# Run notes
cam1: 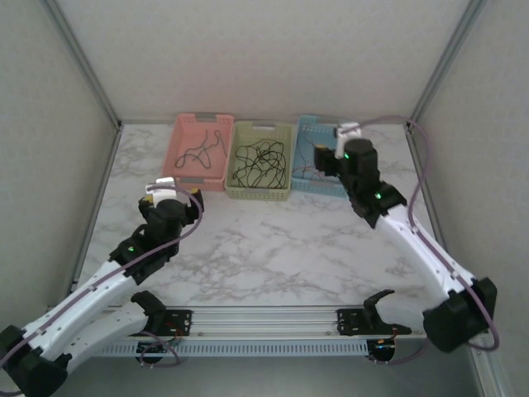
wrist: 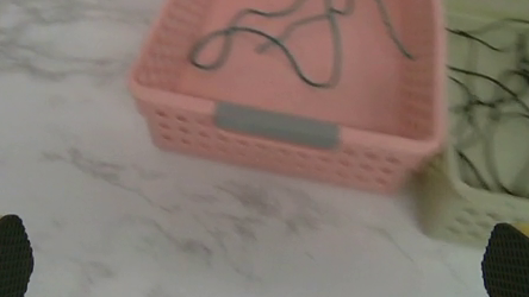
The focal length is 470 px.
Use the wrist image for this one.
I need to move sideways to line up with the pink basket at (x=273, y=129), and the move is 0.8 centimetres to the right.
